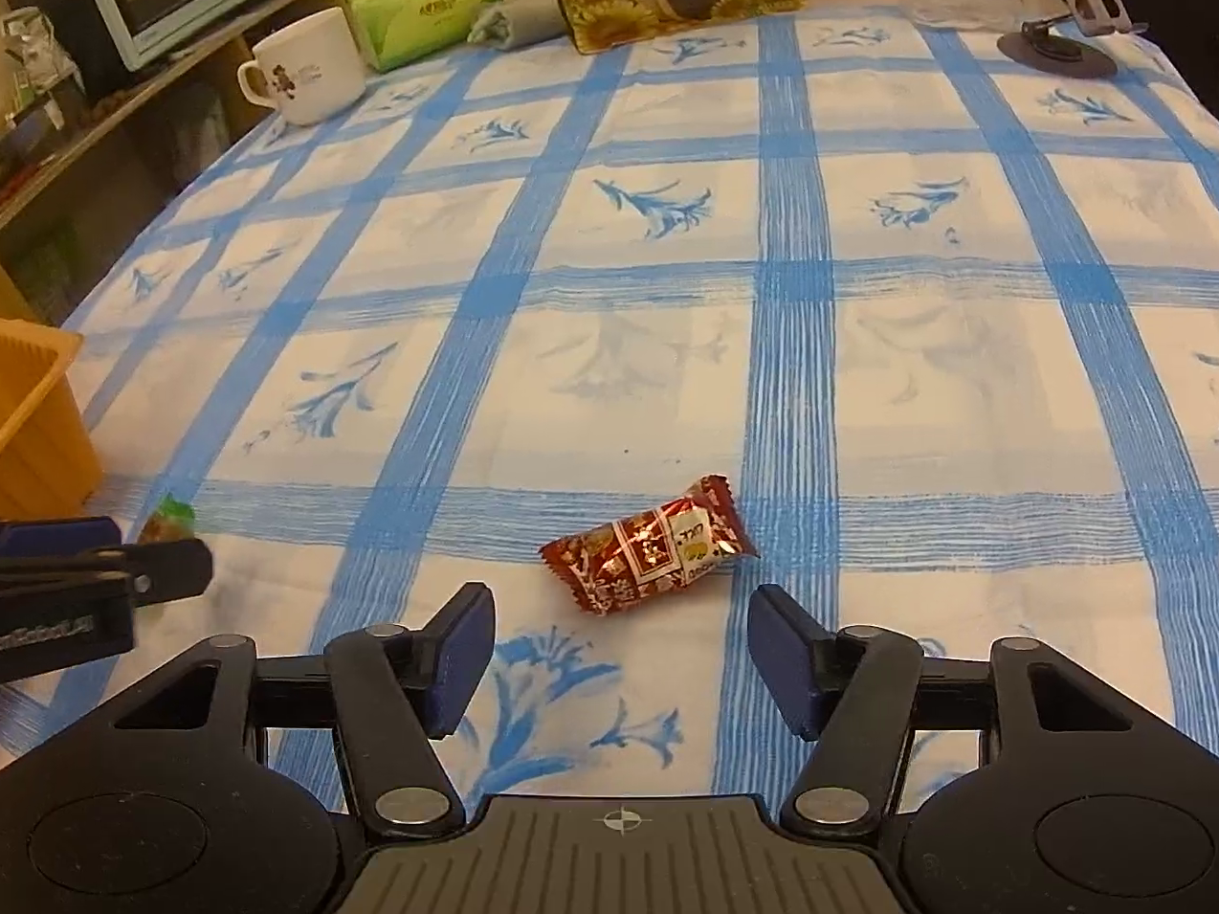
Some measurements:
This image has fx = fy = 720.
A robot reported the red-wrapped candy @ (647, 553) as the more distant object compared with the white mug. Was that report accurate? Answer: no
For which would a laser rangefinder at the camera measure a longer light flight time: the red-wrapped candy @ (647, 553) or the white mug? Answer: the white mug
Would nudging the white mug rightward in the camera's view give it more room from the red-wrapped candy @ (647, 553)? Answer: no
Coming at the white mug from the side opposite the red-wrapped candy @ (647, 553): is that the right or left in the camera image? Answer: left
